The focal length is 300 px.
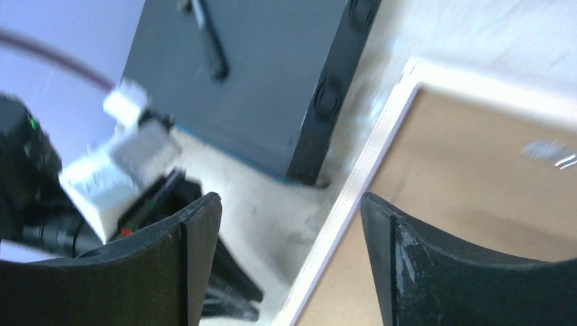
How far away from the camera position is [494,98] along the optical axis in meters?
0.192

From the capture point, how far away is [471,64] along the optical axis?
204 mm

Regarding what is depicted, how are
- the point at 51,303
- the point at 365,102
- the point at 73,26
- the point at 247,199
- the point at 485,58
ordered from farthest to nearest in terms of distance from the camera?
1. the point at 73,26
2. the point at 247,199
3. the point at 365,102
4. the point at 485,58
5. the point at 51,303

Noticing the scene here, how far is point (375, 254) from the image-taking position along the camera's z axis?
12.5 cm

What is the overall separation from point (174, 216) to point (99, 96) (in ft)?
2.153

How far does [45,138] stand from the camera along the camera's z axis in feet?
0.612

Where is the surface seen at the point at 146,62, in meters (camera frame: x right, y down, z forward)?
(-0.227, -0.163, 0.451)

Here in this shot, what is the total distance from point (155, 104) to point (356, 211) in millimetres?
324

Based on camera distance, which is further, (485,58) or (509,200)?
(485,58)

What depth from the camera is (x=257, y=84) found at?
279mm

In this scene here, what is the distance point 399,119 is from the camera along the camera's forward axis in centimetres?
21.5

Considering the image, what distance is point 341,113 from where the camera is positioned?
26.6 cm

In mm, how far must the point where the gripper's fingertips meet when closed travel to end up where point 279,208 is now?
149

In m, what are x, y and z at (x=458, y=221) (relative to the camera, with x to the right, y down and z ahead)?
(0.108, 0.035, 0.194)

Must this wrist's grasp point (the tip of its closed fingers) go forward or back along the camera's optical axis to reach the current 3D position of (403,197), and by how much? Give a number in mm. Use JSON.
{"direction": "forward", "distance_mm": 66}

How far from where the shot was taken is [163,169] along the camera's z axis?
6.25 inches

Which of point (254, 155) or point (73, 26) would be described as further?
point (73, 26)

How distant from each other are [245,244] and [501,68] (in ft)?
0.888

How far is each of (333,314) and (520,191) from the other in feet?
0.512

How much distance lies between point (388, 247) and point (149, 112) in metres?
0.147

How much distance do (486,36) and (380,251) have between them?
0.178 metres

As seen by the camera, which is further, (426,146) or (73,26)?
(73,26)

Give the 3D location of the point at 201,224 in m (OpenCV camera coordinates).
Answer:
(-0.037, 0.022, 0.117)

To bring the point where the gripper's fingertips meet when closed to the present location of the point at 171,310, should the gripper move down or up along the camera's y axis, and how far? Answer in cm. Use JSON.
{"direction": "down", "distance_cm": 2.8}

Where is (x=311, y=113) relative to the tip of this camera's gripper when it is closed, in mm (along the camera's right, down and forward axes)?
(16, -59, 90)

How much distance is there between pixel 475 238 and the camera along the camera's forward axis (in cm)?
18.7

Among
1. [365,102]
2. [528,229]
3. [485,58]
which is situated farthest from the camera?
[365,102]
